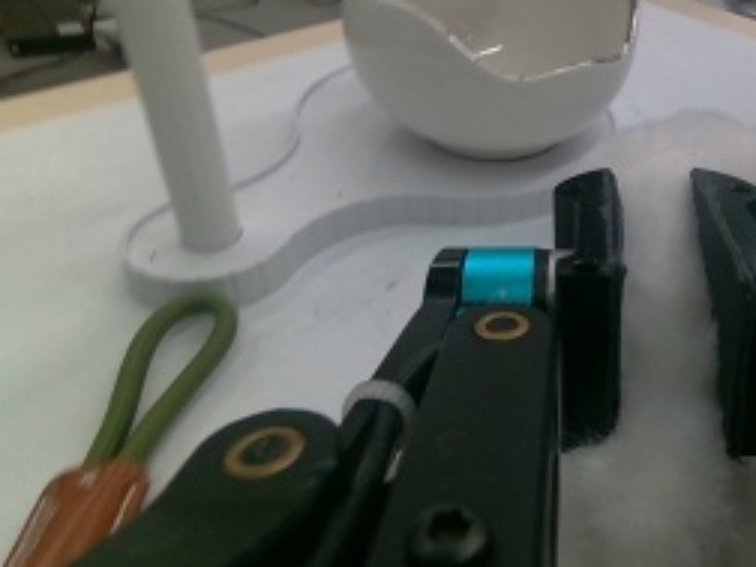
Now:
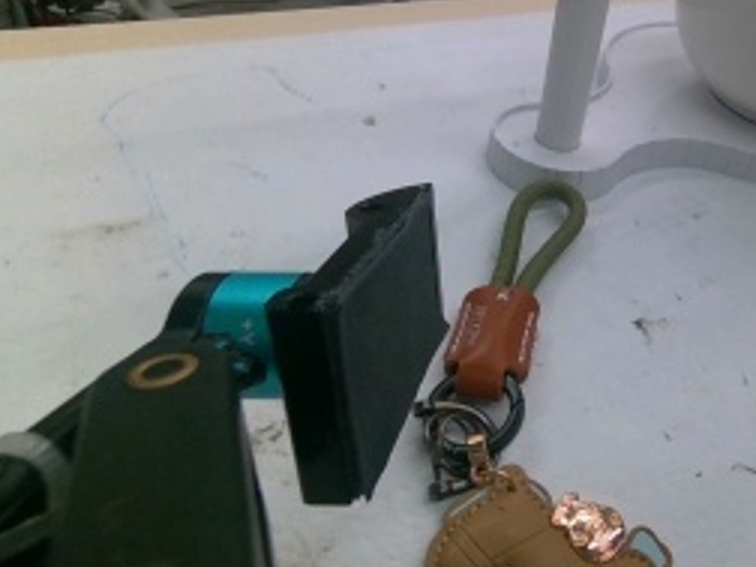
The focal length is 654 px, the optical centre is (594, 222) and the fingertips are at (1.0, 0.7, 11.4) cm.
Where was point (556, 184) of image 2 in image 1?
[198, 298]
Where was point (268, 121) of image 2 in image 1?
out of view
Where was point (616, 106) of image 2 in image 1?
[296, 175]
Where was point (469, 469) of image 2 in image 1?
out of view
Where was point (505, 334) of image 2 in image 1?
[74, 538]
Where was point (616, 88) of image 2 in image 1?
[300, 153]
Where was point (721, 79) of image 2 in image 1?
[413, 121]
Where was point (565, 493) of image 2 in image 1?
out of view
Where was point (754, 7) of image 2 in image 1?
[408, 44]
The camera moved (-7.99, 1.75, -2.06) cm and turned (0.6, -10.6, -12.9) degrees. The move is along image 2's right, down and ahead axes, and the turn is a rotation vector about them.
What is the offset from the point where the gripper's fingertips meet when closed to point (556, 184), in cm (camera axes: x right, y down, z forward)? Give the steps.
Match in image 1: (198, 298)
Lens distortion: small
With the camera's turn undone = (198, 298) rotated by (-0.6, 10.6, 12.9) degrees = (340, 228)
Shift in x = 340 - 556 = -216 px
Pixels from centre = 340 - 594 = -254 px
Depth = (focal length * move right - pixels from centre * move ahead) / shift = (654 * (-7.99) - (-254) * (-2.06)) / (-216) = (-5225.46 - 523.24) / (-216) = -5748.7 / (-216) = 26.6 cm
Right of the camera = (x - centre x) * depth / focal length = (556 - 594) * 26.6 / 654 = -1.5 cm
Down from the camera = (y - centre y) * depth / focal length = (184 - 222) * 26.6 / 654 = -1.5 cm
From the fingertips = (right, down, depth) - fingertips = (-1.5, -1.5, 26.6) - (1.0, 0.7, 11.4) = (-2.5, -2.2, 15.2) cm
Would closing now pinch that exact spot? no
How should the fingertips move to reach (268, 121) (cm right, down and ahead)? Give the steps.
Match in image 1: out of view, so can't triangulate
Depth by eye: about 27.7 cm
Right of the camera = (x - centre x) * depth / focal length = (268 - 594) * 27.7 / 654 = -13.8 cm
Down from the camera = (y - centre y) * depth / focal length = (121 - 222) * 27.7 / 654 = -4.3 cm
From the fingertips = (right, down, depth) - fingertips = (-13.8, -4.3, 27.7) - (1.0, 0.7, 11.4) = (-14.8, -5.0, 16.3) cm
Would closing now pinch that exact spot? no
